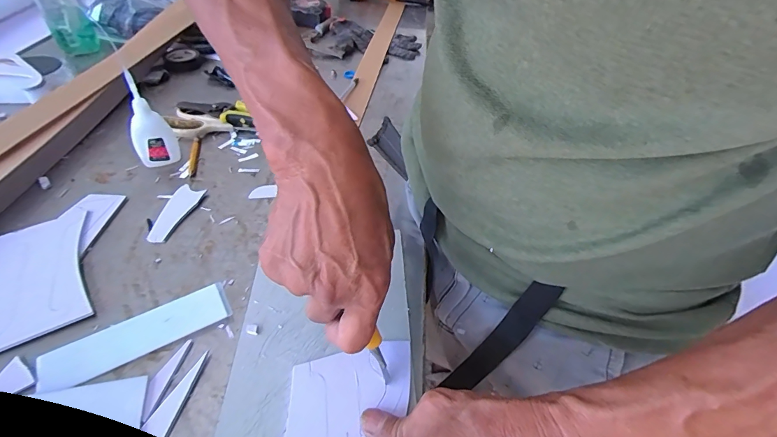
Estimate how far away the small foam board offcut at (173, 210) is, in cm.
41.4
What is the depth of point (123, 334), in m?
0.311
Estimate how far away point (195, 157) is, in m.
0.482
